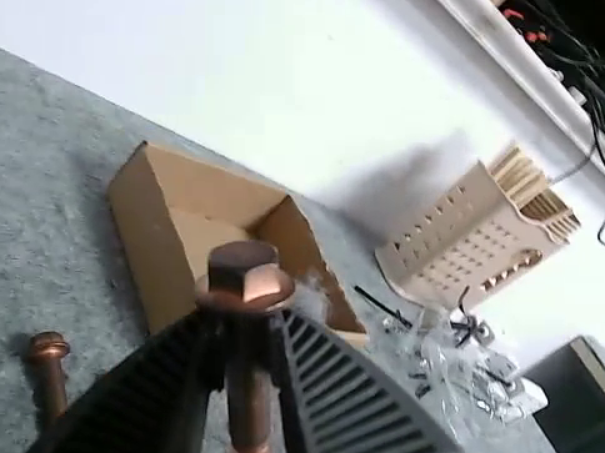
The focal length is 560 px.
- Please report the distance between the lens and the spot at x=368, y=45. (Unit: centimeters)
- The spot at x=368, y=45 sits about 53.7 cm away.
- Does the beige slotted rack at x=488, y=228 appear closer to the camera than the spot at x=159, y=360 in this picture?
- No
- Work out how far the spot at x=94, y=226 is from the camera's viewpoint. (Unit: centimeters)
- Its depth is about 35.6 cm.
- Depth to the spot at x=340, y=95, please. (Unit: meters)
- 0.568 m, roughly.
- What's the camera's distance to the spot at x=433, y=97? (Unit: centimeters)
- The depth is 61.2 cm.
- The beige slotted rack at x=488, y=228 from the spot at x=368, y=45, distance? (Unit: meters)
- Around 0.229 m.
